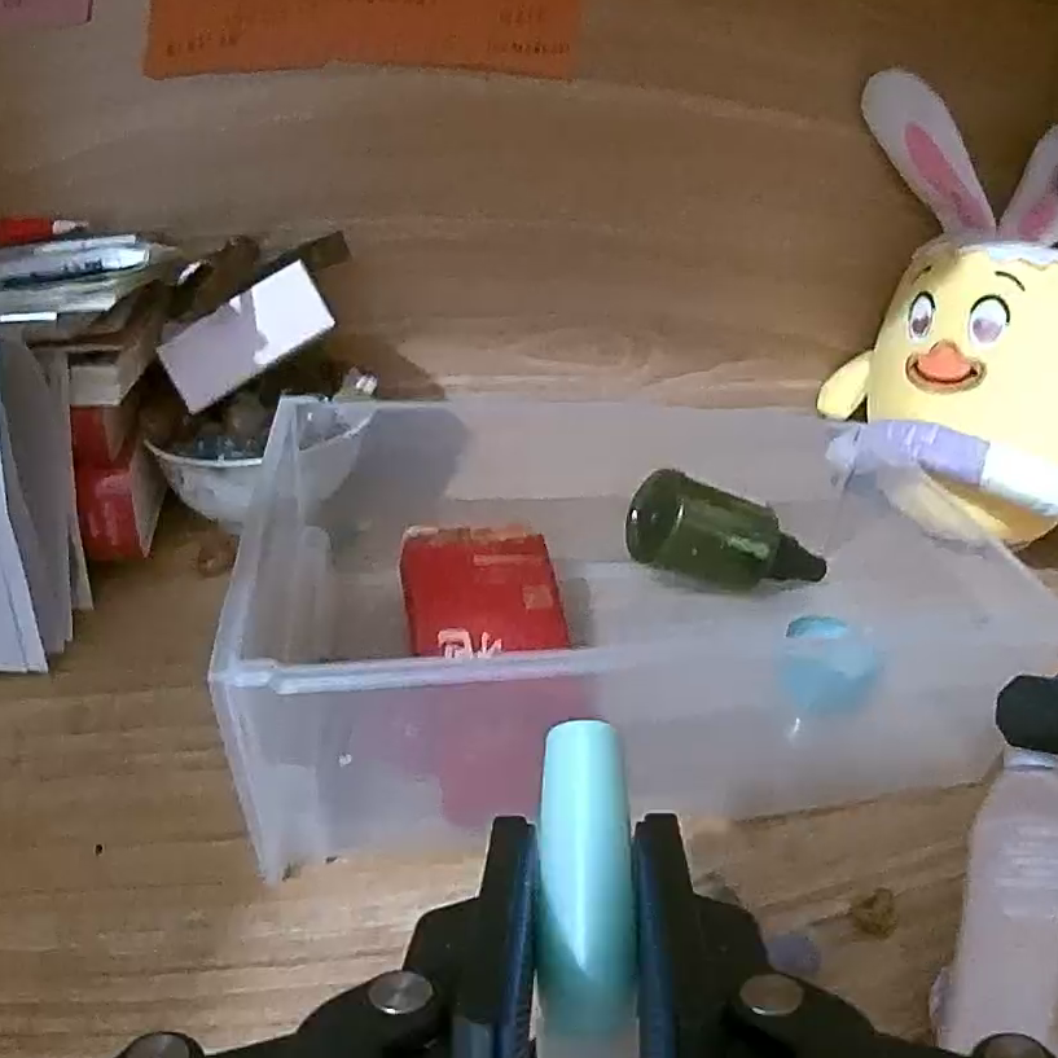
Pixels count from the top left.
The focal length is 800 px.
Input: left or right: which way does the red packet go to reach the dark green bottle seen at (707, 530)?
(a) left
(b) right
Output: (b)
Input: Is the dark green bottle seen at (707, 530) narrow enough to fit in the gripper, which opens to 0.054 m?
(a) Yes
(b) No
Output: (a)
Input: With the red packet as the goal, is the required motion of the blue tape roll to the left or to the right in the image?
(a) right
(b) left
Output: (b)
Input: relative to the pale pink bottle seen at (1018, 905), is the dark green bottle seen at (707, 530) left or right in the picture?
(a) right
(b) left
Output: (b)
